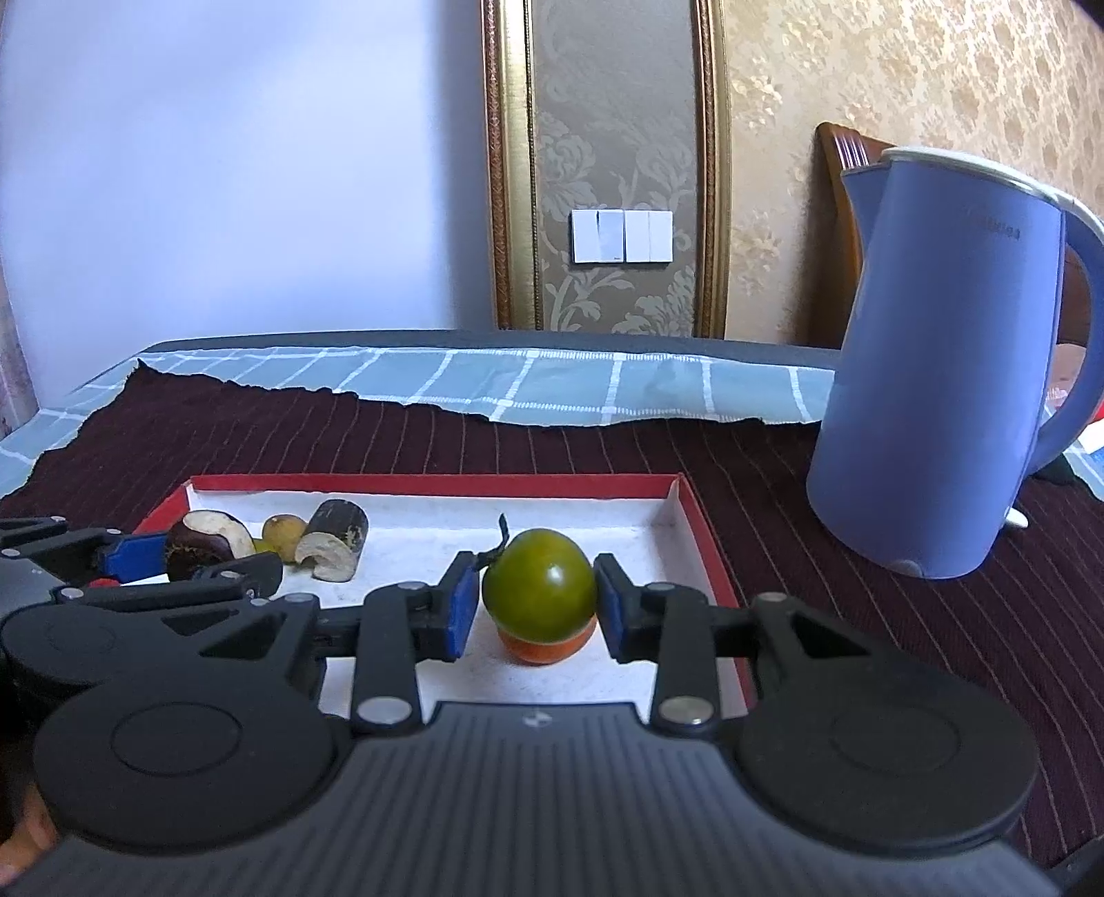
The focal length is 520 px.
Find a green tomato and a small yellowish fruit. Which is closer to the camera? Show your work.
Green tomato: at (540, 584), depth ≈ 12.1 cm
Small yellowish fruit: at (284, 531), depth ≈ 25.0 cm
Depths: 12.1 < 25.0
Closer to the camera: green tomato
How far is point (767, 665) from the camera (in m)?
0.070
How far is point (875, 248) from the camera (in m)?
0.223
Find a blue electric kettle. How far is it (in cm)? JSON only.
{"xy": [946, 372], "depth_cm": 19.4}
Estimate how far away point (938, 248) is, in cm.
17.9
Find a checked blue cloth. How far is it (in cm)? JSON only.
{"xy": [552, 393], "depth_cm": 45.8}
